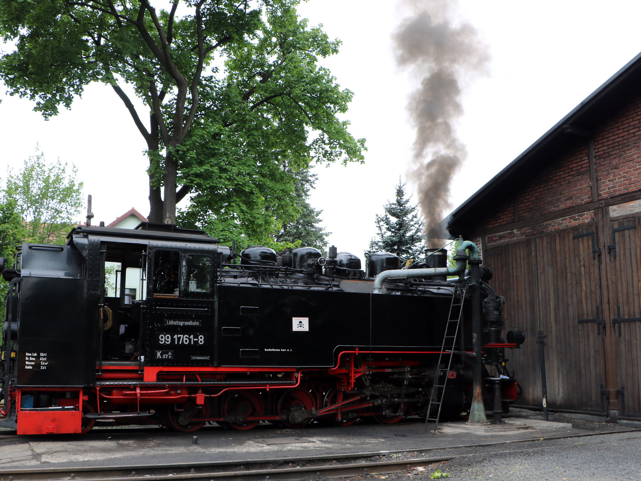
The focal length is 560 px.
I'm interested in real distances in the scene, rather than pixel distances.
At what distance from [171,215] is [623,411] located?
443 inches

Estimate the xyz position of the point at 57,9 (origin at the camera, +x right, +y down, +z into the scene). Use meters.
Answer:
(-6.96, -6.13, 14.59)

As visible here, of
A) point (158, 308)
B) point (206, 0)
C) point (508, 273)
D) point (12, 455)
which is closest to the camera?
point (12, 455)

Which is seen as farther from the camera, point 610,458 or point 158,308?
point 158,308

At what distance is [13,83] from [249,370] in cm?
1242

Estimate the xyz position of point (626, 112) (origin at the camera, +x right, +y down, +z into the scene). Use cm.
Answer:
(569, -239, 1061)

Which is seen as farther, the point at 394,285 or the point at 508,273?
the point at 508,273

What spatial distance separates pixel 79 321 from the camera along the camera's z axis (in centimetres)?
772

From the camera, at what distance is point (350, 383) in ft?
31.8

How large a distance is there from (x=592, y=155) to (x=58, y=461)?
10.5 metres

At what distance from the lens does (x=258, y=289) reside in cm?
897

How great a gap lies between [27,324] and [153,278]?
176cm

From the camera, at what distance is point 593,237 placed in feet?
36.1

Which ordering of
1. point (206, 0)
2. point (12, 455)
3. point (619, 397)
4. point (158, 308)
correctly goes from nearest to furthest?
point (12, 455), point (158, 308), point (619, 397), point (206, 0)

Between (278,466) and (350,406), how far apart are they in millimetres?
3560

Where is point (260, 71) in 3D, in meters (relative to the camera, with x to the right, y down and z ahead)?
(-1.99, -5.56, 18.31)

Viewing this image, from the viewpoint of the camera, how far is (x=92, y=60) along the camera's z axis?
15.7 metres

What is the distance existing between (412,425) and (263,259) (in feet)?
13.3

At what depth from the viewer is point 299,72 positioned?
690 inches

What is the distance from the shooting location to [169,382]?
818 cm

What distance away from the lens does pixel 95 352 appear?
7759 mm

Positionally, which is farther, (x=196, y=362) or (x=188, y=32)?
(x=188, y=32)

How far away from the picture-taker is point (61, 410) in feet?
24.6
